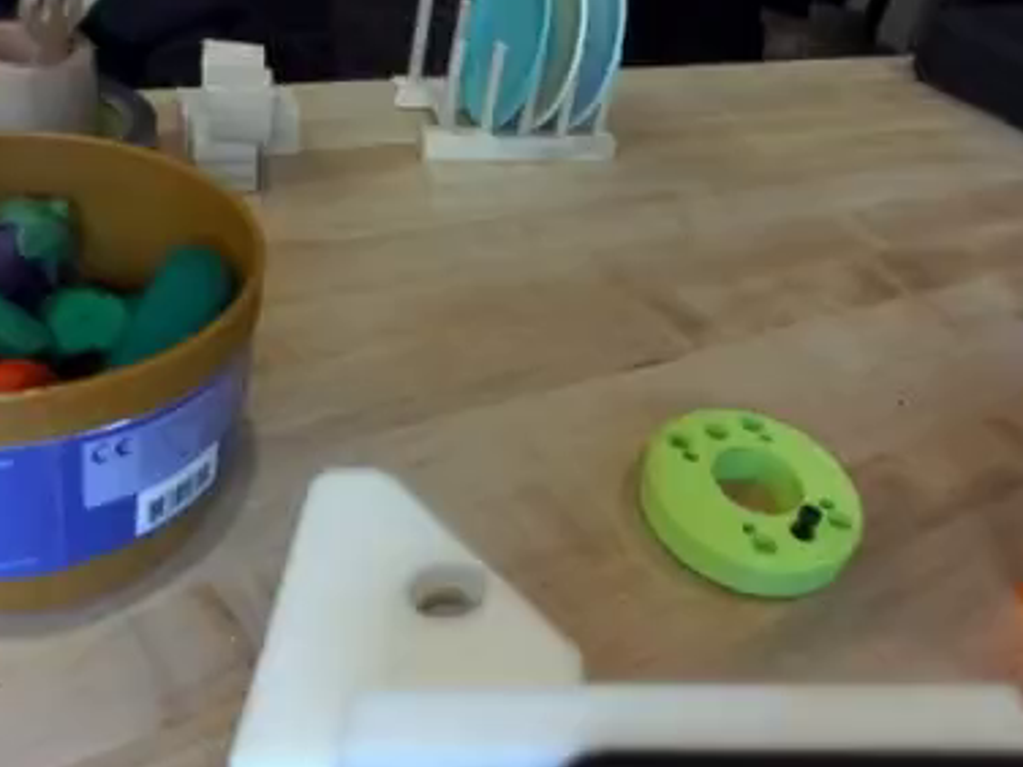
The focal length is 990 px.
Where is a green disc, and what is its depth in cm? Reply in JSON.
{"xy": [749, 504], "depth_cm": 40.7}
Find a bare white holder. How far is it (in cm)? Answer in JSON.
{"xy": [455, 140], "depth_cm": 59.2}
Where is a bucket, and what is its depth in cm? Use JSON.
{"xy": [12, 499], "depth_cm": 26.0}
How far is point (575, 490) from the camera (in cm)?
39.7
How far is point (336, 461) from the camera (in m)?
0.38
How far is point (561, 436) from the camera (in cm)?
42.1
